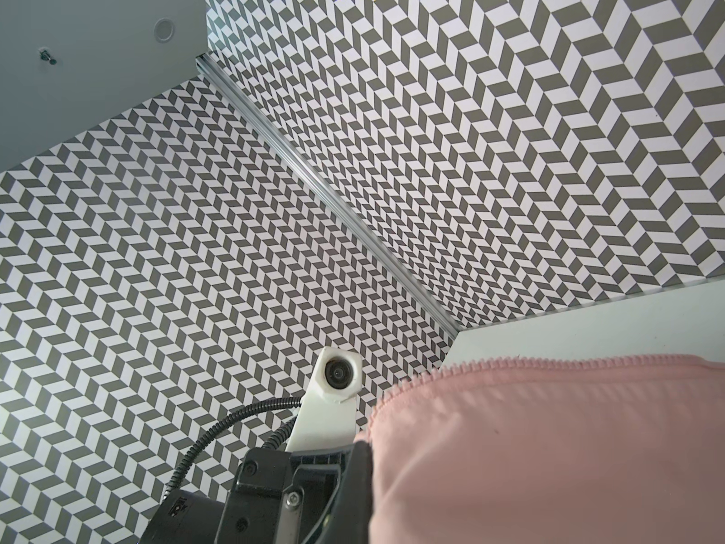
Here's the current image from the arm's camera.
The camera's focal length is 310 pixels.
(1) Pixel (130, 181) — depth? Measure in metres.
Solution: Maybe 0.684 m.
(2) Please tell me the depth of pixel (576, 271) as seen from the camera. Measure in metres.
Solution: The camera is 0.584 m from pixel (576, 271).
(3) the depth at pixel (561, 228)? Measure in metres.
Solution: About 0.548 m.
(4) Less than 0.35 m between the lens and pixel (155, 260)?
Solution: No
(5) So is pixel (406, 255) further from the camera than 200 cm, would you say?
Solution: No
